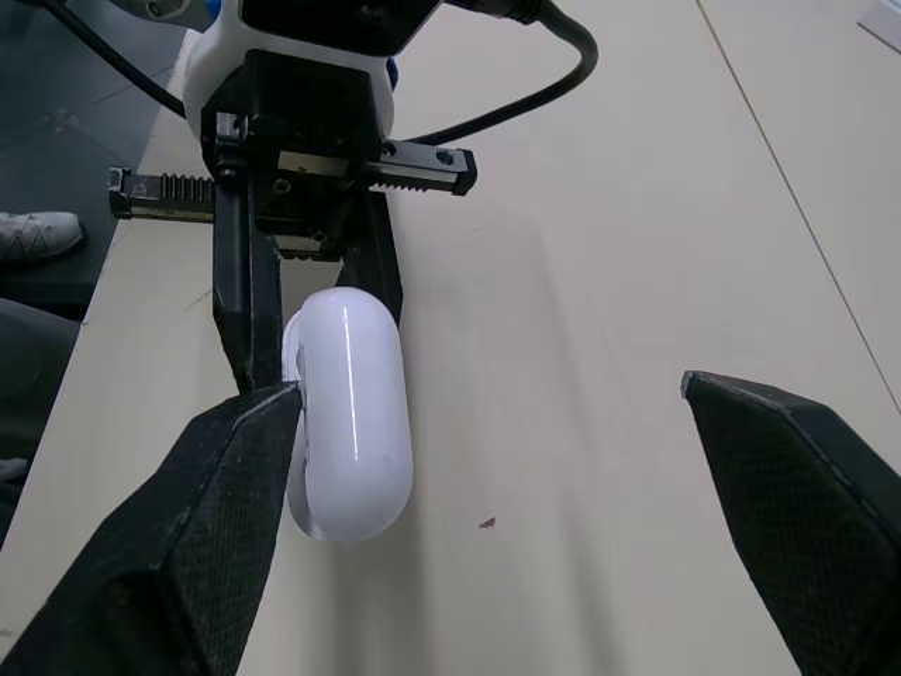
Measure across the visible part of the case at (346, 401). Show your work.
Actual size ≈ 5.6 cm
Edge pixels: (343, 287), (351, 539)
Size in pixels = √((351 - 343)² + (539 - 287)²) = 252 px
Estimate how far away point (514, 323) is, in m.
0.265
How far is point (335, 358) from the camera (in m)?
0.112
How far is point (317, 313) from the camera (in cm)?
12.2
